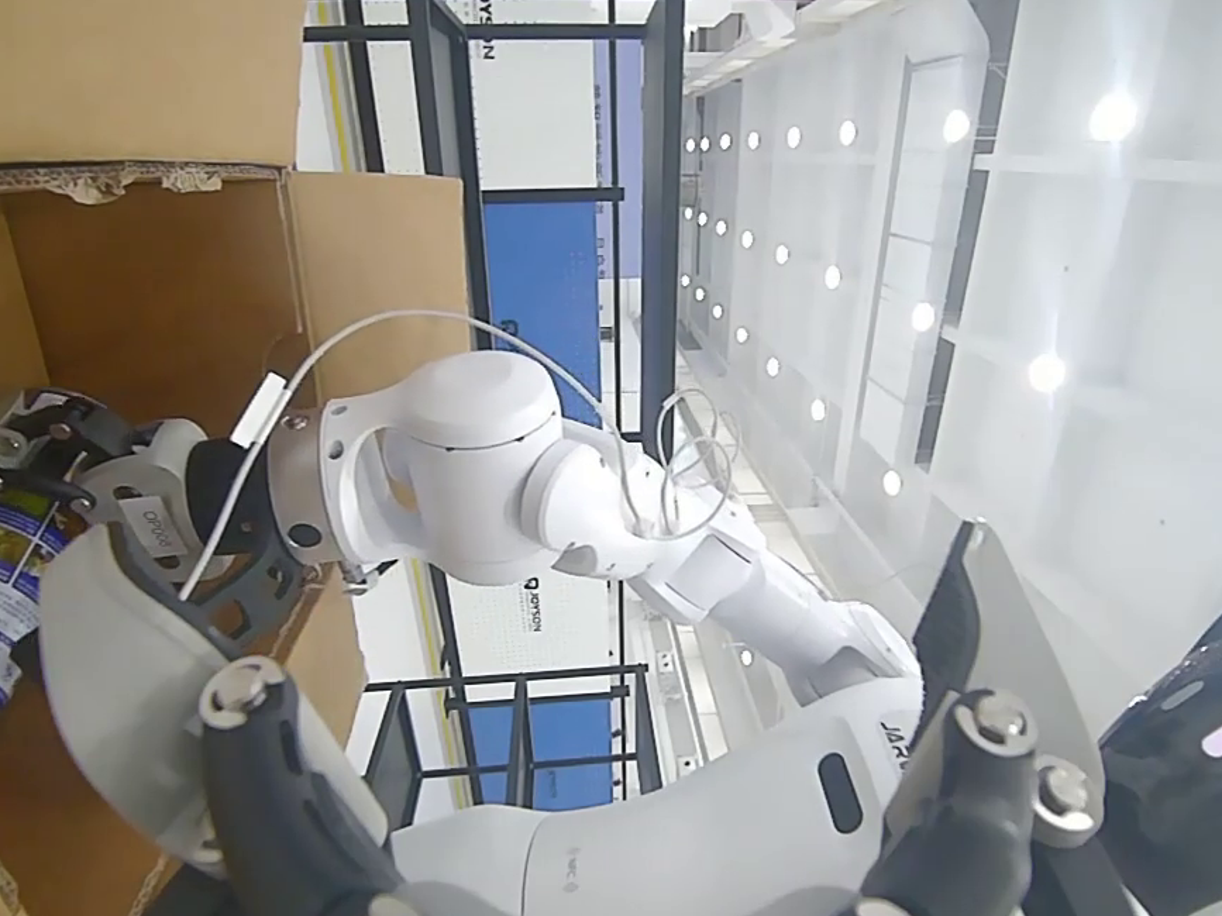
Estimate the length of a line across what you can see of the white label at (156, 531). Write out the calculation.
True size ≈ 3.1 cm
Edges: (138, 496), (169, 557)
Size in pixels = √((169 - 138)² + (557 - 496)²) = 68 px
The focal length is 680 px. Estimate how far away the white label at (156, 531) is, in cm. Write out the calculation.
Distance = focal length · true size / size in pixels = 680 · 3.1 / 68 = 31.0 cm
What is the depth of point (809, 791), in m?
0.526
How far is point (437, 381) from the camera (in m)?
0.307
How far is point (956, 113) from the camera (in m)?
4.696
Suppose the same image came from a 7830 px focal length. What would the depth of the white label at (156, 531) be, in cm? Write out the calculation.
Distance = focal length · true size / size in pixels = 7830 · 3.1 / 68 = 357.0 cm
